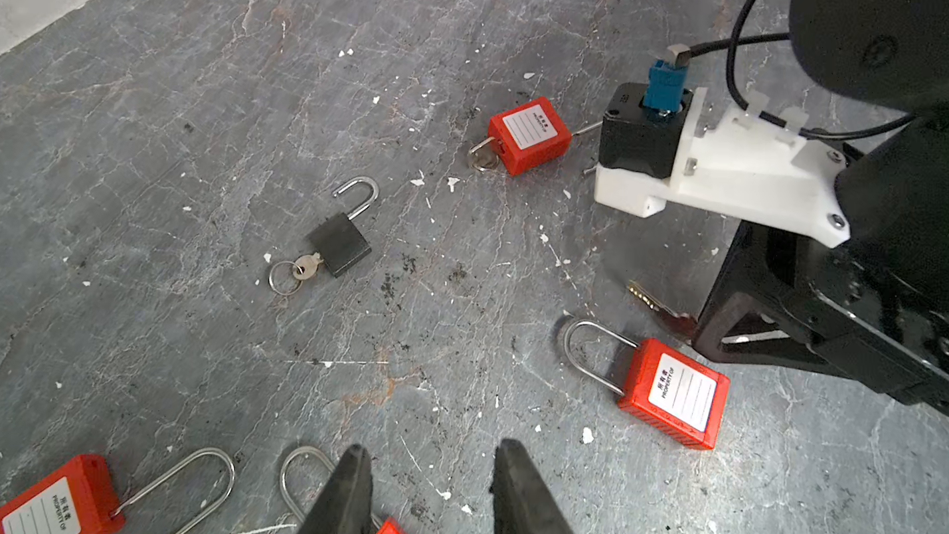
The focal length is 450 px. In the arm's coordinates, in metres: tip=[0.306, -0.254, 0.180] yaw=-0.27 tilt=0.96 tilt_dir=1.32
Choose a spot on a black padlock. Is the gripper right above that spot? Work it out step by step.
Black padlock: pixel (340, 244)
Going straight down, the gripper lands at: (433, 478)
Gap right in the picture ~ -0.058 m
Gap up in the picture ~ 0.123 m
Picture right, in the arm's axes = (cos(yaw), sin(yaw)) = (cos(-0.27), sin(-0.27)) = (0.964, -0.267)
Picture up, in the arm's axes = (-sin(yaw), cos(yaw)) = (0.267, 0.964)
Move = gap right * picture right + gap up * picture up = -0.058 * (0.964, -0.267) + 0.123 * (0.267, 0.964) = (-0.023, 0.134) m
Goal = tip + move = (0.306, -0.254) + (-0.023, 0.134) = (0.283, -0.120) m
Length of the move = sqrt((-0.023)**2 + 0.134**2) = 0.136 m
Lined up (within 0.02 m)? 0.136 >= 0.02, so no
